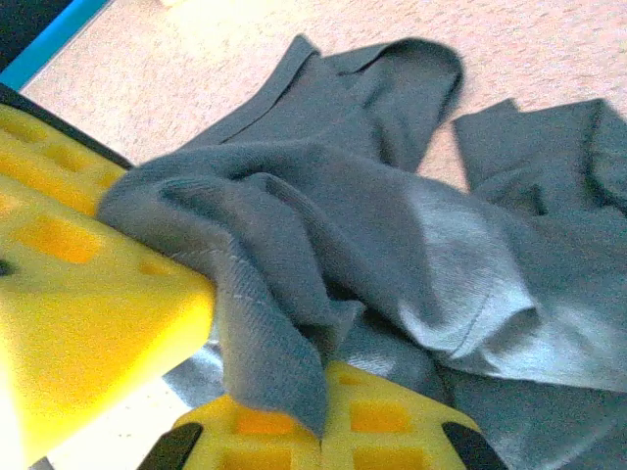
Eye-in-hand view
(1) In this image, which is closer: the shirt at (392, 225) or the surface at (530, 21)?
Solution: shirt at (392, 225)
(2) The surface at (442, 229) — depth in meters? Leave out the unit.
Solution: 0.143
(3) How far does the camera sit from the surface at (486, 362) in meters? Leave out the unit.
Solution: 0.157
(4) Could you estimate how far the surface at (216, 275) is from the camera in meters? Leave out the unit.
Solution: 0.073
